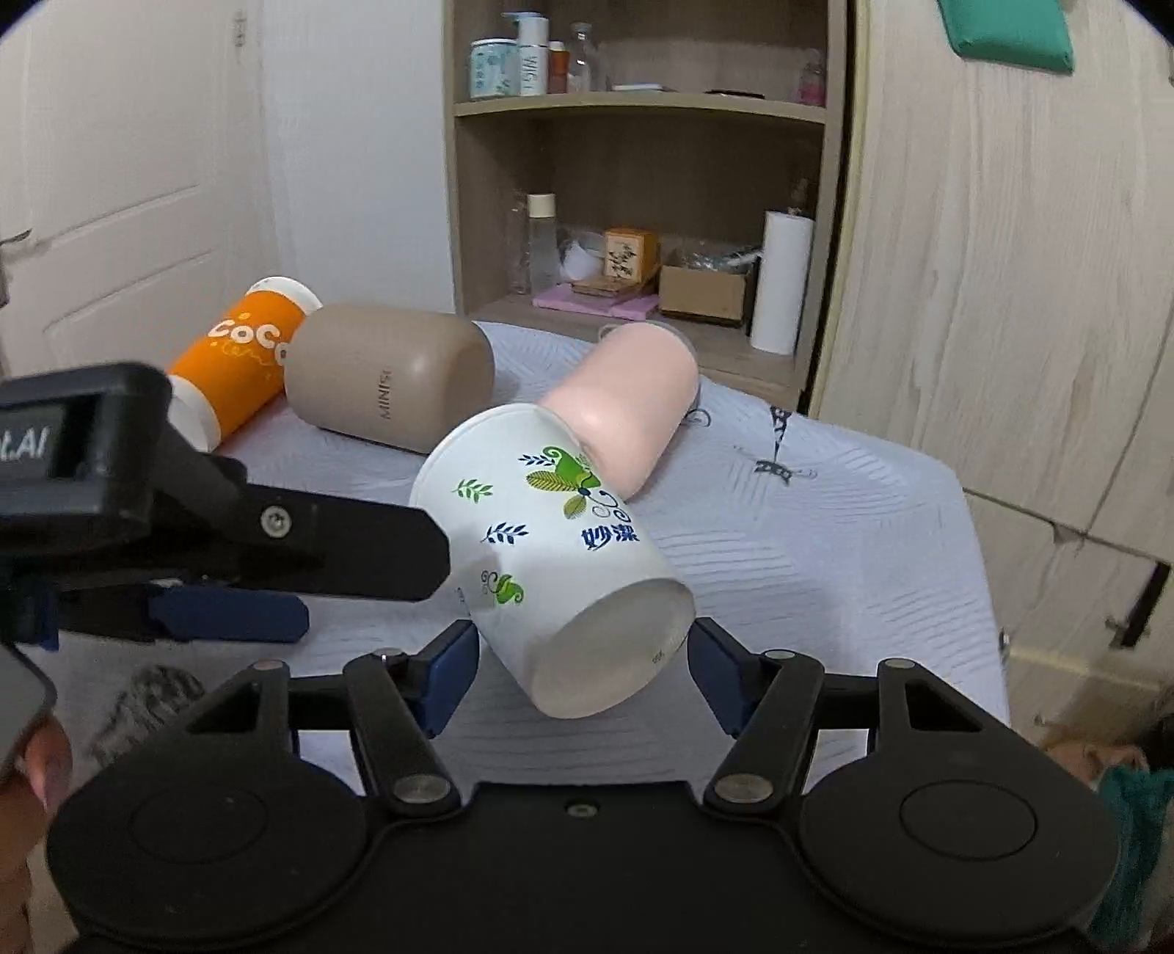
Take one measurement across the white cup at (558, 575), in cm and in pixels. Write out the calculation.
Physical span ~ 8.9 cm
Edge pixels: (451, 432), (641, 687)
Span in the image = sqrt((641 - 451)**2 + (687 - 432)**2) = 318 px
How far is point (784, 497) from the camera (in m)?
0.26
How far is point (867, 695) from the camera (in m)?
0.08
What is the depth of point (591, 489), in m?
0.14
